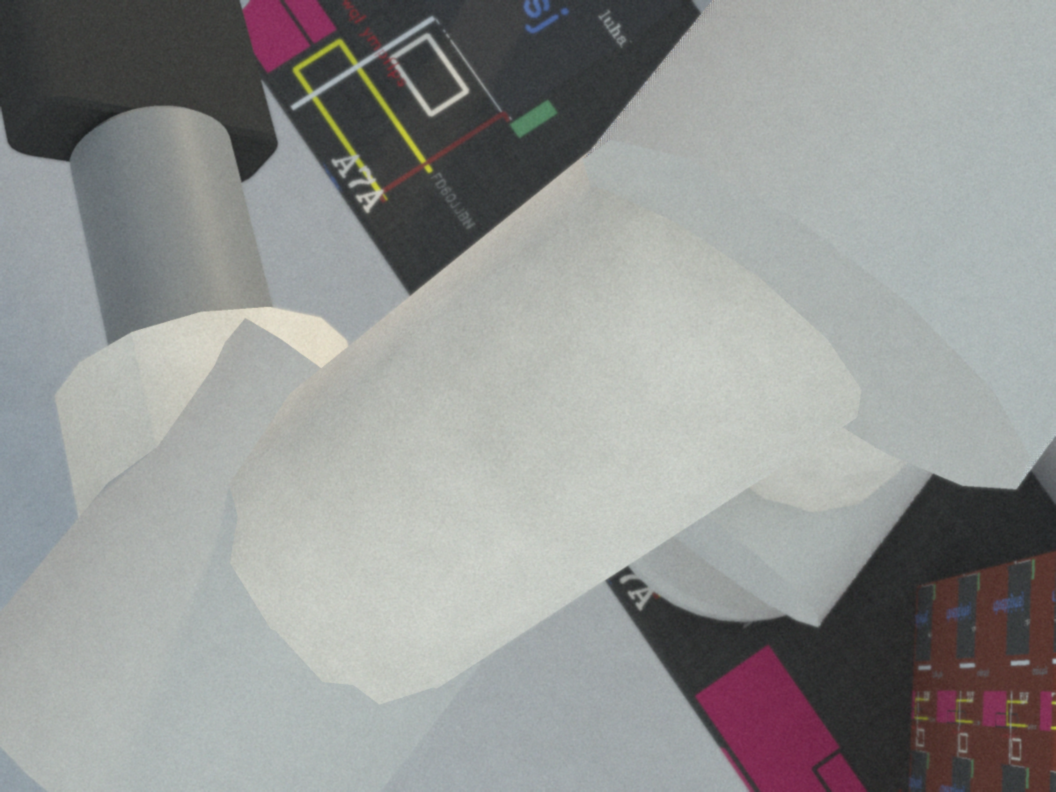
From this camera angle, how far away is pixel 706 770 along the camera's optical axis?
5.070 ft

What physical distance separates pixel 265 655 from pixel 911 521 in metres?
0.51

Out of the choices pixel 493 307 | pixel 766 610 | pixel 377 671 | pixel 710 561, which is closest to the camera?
pixel 493 307

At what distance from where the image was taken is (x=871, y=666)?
82.9 centimetres

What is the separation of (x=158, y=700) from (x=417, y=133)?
1.703 ft

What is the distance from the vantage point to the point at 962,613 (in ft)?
2.44

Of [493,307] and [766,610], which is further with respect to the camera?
[766,610]

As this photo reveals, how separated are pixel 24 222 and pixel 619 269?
1.38 metres

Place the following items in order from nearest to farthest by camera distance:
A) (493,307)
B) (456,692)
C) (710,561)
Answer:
1. (493,307)
2. (456,692)
3. (710,561)

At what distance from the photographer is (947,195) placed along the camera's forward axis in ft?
0.95

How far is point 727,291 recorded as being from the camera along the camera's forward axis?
1.096 ft

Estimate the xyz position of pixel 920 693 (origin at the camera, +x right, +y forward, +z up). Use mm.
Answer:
(186, 810, -141)

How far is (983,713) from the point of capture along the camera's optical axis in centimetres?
70.0

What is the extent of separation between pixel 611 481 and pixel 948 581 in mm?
453

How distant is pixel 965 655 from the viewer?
2.408 ft

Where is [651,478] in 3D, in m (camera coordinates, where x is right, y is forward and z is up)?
(0.026, 0.361, -0.017)

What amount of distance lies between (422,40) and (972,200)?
2.046 feet

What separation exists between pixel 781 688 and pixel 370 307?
86.3cm

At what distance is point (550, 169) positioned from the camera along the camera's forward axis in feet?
2.85

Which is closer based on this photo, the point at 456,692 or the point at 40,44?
the point at 456,692

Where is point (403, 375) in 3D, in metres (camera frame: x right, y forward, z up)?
(-0.027, 0.377, 0.005)

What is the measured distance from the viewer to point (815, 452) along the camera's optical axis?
516 millimetres
